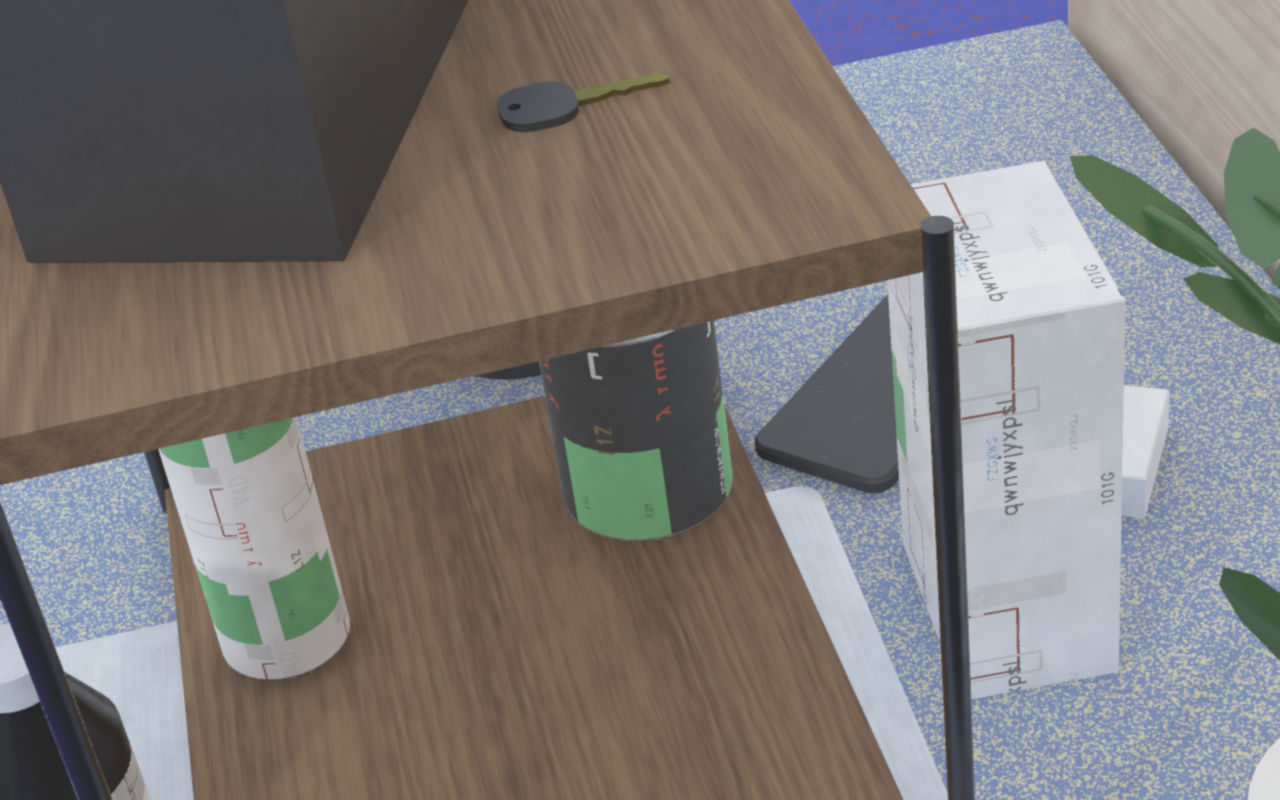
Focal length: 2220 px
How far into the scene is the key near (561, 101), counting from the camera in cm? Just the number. 65.0
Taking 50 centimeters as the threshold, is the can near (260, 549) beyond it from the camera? Yes
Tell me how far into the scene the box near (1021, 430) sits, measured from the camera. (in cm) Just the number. 78.5
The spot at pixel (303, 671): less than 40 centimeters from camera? No
